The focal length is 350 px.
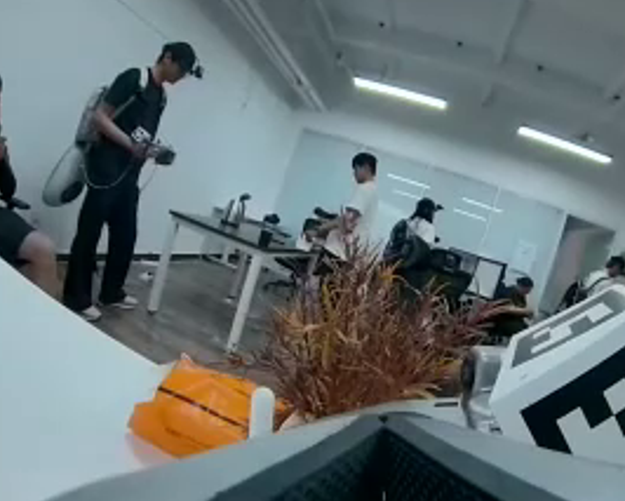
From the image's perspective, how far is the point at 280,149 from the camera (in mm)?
5424

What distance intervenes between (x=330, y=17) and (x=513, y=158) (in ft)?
10.75

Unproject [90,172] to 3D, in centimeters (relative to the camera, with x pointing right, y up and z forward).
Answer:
(-136.6, 46.0, 203.8)

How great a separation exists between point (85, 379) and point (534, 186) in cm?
535.2

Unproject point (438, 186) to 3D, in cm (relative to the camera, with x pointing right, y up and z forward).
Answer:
(178.8, 92.1, 482.4)

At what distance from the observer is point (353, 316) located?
0.28 metres

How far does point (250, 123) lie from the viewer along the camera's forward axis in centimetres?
468.9

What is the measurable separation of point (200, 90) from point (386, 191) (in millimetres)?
2828

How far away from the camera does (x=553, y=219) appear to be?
429.5 centimetres

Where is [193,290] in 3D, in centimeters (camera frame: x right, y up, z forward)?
(-118.6, -39.6, 354.0)

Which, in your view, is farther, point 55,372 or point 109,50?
point 109,50

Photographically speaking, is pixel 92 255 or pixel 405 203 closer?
pixel 92 255

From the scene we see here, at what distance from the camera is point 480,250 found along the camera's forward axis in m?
4.62

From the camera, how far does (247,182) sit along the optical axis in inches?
205.11

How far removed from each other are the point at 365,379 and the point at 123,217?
2.43 metres

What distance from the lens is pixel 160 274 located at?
8.877 ft

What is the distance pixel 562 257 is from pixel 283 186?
435.3cm

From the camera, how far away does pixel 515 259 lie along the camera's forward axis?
14.627 feet

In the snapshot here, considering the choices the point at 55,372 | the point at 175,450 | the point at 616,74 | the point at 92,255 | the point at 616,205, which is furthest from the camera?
the point at 616,205

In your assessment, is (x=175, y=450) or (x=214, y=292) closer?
(x=175, y=450)

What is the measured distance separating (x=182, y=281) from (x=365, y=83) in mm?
3193

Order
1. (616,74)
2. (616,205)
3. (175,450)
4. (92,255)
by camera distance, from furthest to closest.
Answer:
1. (616,205)
2. (616,74)
3. (92,255)
4. (175,450)

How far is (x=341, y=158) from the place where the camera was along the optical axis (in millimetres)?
5254
